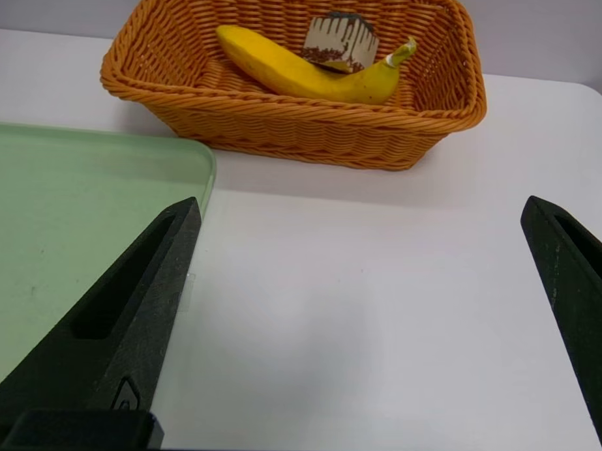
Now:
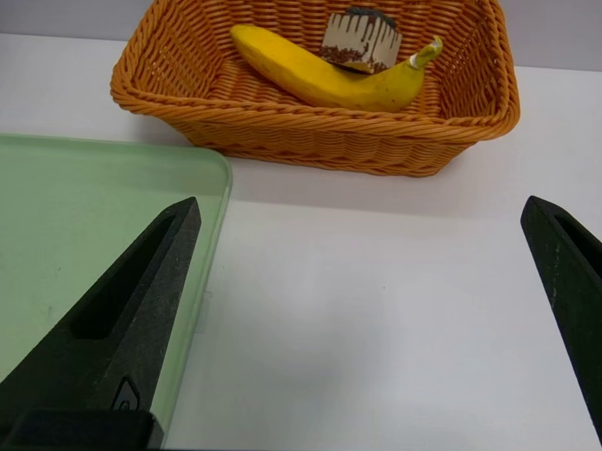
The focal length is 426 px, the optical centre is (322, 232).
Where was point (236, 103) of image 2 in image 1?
[223, 92]
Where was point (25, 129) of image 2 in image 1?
[8, 118]
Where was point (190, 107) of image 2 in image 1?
[178, 94]
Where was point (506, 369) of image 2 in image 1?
[476, 344]
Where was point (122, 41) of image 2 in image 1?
[108, 38]
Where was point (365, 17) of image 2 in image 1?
[345, 20]
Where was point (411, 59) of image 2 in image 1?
[387, 58]
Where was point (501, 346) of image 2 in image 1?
[471, 323]
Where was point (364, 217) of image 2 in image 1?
[343, 206]
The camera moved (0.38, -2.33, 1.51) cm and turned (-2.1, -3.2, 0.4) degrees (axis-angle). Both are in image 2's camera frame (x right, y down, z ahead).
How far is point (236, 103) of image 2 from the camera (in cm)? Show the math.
Match in image 1: (223, 92)
Lens distortion: small
With the camera's turn undone = (223, 92) rotated by (2.1, 3.2, -0.4) degrees = (246, 77)
Parallax in y = 77 - 103 = -26 px
Pixels from centre = 77 - 232 = -155 px
Depth = (focal length * move down - pixels from centre * move ahead) / parallax = (426 * (-2.33) - (-155) * 1.51) / (-26) = (-992.58 - (-234.05)) / (-26) = -758.53 / (-26) = 29.2 cm
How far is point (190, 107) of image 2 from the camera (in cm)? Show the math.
Match in image 1: (178, 94)
Lens distortion: small
With the camera's turn undone = (178, 94) rotated by (2.1, 3.2, -0.4) degrees = (201, 80)
Parallax in y = 80 - 107 = -27 px
Pixels from centre = 80 - 232 = -152 px
Depth = (focal length * move down - pixels from centre * move ahead) / parallax = (426 * (-2.33) - (-152) * 1.51) / (-27) = (-992.58 - (-229.52)) / (-27) = -763.06 / (-27) = 28.3 cm
